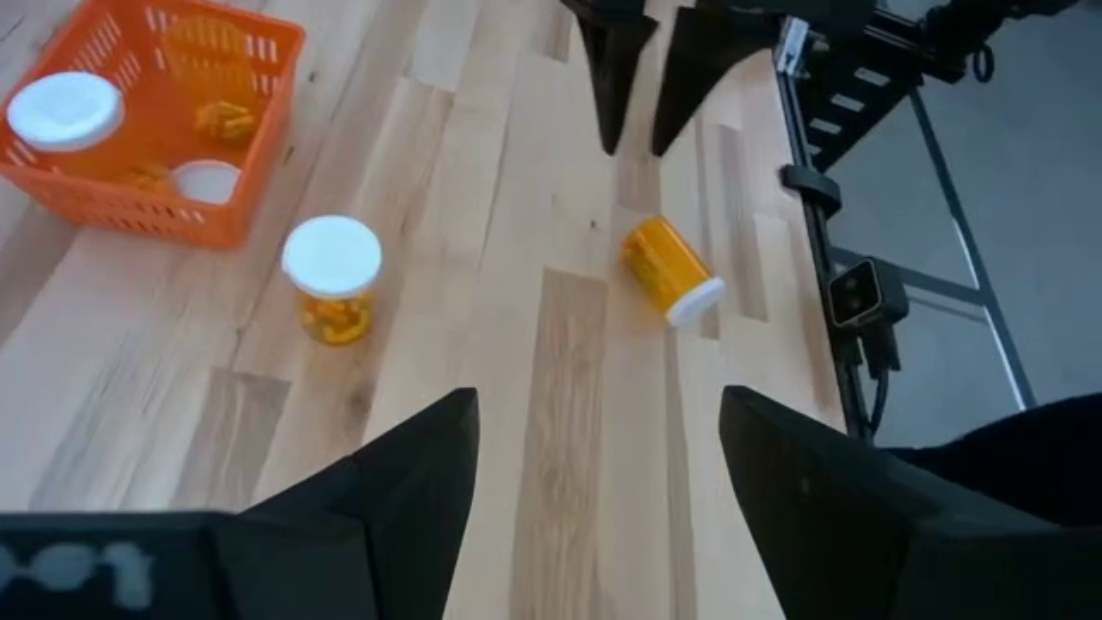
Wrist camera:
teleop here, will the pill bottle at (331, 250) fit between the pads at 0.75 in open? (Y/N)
N
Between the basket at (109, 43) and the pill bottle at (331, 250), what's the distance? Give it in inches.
8.1
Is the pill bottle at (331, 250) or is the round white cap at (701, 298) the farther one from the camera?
round white cap
